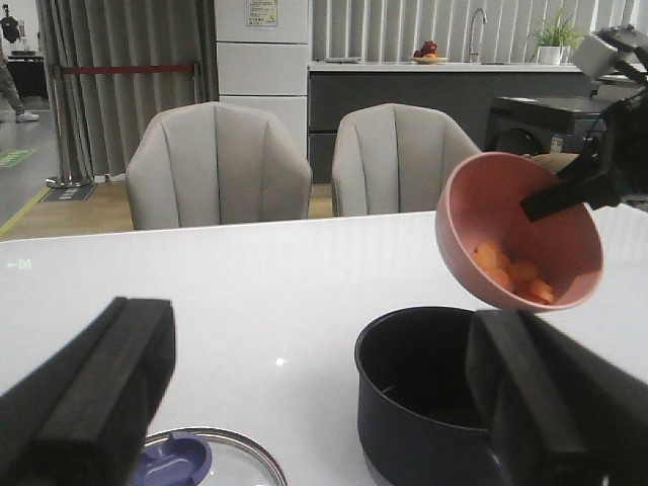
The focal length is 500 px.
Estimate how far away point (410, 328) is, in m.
0.50
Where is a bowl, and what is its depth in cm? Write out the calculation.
Location: (480, 210)
Opposite edges: (435, 224), (599, 239)
Size in pixels = sqrt((599 - 435)^2 + (239 - 224)^2) = 165 px
True size ≈ 13.4 cm
Depth = focal length * true size / size in pixels = 500 * 13.4 / 165 = 40.6 cm
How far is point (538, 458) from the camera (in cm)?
7.7
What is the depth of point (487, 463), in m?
0.35
